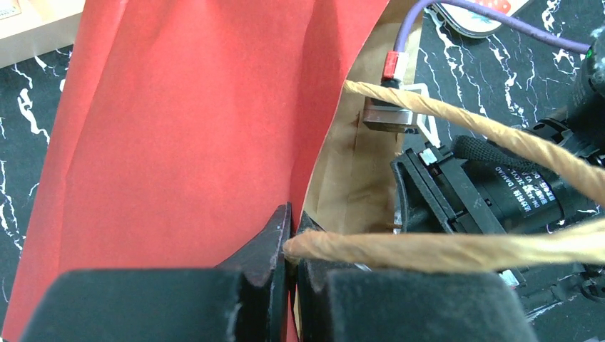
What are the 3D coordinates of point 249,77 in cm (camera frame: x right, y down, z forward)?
(-2.7, -5.4, 17.2)

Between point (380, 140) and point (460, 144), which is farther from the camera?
point (380, 140)

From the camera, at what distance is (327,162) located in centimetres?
30.8

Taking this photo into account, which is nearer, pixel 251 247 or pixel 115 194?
pixel 251 247

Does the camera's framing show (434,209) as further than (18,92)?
No

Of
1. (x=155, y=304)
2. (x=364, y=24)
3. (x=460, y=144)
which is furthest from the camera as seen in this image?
(x=460, y=144)

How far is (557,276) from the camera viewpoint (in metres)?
0.384

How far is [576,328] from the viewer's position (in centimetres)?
37.8

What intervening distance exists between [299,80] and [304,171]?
51mm

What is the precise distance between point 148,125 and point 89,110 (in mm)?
40

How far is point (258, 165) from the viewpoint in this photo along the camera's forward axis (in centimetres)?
16.5

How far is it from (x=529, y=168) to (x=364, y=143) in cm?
14.6

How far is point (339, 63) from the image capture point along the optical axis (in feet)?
0.470

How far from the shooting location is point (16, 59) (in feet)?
1.093

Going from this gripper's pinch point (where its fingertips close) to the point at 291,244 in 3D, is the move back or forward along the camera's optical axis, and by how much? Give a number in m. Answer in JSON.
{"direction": "back", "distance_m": 0.055}

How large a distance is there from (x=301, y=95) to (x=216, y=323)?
14.3 cm

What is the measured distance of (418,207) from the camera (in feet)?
0.630

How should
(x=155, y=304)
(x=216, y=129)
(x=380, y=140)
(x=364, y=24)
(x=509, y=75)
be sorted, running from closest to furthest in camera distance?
(x=155, y=304) < (x=364, y=24) < (x=216, y=129) < (x=380, y=140) < (x=509, y=75)

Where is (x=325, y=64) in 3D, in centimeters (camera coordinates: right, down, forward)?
(1.4, -5.4, 15.1)

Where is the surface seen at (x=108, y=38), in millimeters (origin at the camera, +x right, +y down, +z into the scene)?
(-114, -82, 185)

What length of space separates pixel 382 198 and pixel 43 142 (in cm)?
37.0

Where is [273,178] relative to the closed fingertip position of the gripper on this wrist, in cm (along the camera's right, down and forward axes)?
(-1.0, -1.6, 1.3)

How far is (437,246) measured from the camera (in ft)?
0.220

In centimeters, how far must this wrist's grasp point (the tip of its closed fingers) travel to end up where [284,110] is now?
5.6

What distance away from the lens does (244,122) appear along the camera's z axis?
170 mm

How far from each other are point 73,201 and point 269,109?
0.427 feet

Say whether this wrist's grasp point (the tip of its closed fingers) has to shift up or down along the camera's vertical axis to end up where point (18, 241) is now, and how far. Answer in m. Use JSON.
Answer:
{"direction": "down", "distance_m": 0.054}
